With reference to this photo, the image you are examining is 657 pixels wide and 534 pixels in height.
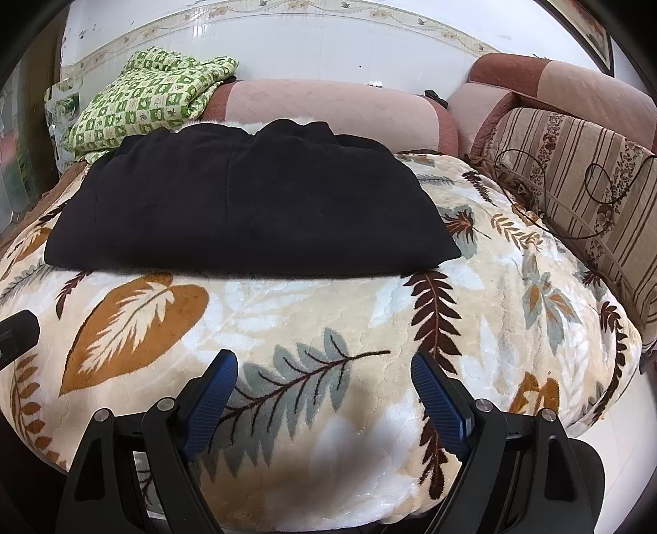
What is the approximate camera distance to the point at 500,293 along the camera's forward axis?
229 millimetres

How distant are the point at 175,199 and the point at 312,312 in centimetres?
15.0

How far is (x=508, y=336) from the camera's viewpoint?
0.187 m

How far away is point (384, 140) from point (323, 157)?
20.32 inches

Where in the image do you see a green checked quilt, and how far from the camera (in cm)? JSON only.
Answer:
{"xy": [152, 99], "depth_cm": 39.4}

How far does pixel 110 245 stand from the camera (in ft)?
0.565

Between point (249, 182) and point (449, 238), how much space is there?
199 mm

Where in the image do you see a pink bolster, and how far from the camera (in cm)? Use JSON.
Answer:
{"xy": [329, 111], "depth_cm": 56.7}

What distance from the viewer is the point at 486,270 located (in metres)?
0.259

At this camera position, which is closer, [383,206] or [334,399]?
[334,399]

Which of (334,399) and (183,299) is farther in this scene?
(183,299)

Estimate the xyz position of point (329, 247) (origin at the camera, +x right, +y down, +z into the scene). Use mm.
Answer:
(4, -29, 204)

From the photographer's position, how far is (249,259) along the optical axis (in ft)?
0.653

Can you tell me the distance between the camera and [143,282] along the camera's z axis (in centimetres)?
19.9

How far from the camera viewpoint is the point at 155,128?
45.8cm

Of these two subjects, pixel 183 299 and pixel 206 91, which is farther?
pixel 206 91

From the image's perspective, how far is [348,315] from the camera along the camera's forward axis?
19.9cm

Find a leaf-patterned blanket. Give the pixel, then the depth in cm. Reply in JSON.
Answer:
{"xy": [308, 321], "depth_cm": 19.1}

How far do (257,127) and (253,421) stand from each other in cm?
45.7

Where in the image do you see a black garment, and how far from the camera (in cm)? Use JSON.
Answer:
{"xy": [246, 206], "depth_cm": 18.7}

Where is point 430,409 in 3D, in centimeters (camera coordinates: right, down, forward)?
(4.4, 5.3, 8.9)
